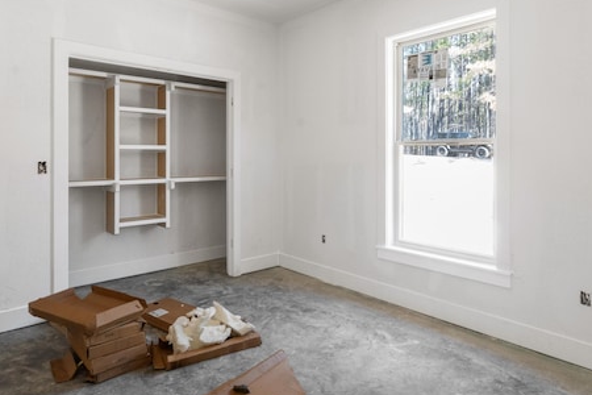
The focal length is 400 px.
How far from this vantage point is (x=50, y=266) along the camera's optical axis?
331 cm

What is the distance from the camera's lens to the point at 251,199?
4645 millimetres

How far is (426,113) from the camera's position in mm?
3415

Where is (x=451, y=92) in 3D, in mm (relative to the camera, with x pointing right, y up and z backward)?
(1283, 865, -3229)

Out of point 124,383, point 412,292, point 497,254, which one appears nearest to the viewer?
point 124,383

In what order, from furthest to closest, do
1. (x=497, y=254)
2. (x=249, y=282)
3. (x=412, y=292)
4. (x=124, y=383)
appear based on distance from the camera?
(x=249, y=282) > (x=412, y=292) > (x=497, y=254) > (x=124, y=383)

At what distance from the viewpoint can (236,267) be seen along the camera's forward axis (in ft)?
14.8

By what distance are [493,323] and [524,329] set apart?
205mm

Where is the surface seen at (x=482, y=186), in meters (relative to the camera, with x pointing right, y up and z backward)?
(1.45, 0.09, -3.12)

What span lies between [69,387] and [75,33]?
2.70 m

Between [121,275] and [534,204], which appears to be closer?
[534,204]

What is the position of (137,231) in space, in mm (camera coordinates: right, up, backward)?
(-1815, -373, -4595)

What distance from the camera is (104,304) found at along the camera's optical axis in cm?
274

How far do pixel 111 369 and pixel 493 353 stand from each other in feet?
8.09

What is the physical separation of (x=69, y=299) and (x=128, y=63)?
2.10m

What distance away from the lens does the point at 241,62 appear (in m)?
4.41

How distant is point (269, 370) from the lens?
251 centimetres

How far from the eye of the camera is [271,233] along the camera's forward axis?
4852mm

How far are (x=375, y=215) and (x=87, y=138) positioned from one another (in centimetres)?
308

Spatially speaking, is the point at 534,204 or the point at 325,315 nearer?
the point at 534,204

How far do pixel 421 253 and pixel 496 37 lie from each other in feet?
5.95

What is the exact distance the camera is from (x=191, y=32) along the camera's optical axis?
3.98 m
